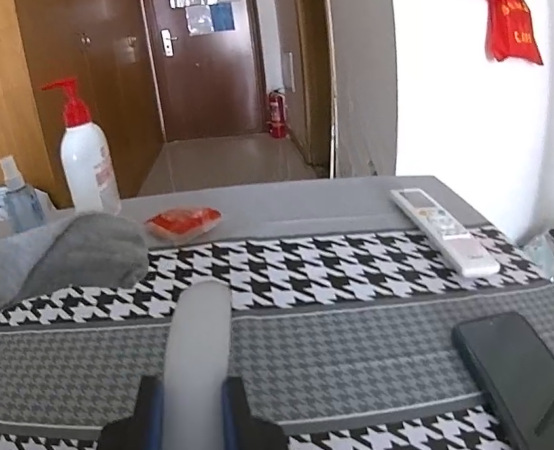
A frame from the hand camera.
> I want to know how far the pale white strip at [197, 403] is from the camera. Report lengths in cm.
Looks like 10.8 cm.
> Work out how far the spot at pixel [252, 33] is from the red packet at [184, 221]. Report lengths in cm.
It's about 354.0 cm.
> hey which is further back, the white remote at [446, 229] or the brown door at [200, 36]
That's the brown door.
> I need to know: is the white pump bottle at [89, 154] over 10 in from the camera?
yes
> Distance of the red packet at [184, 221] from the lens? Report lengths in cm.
Roughly 42.4 cm from the viewpoint.
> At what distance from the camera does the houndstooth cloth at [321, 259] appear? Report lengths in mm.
Approximately 393 mm.
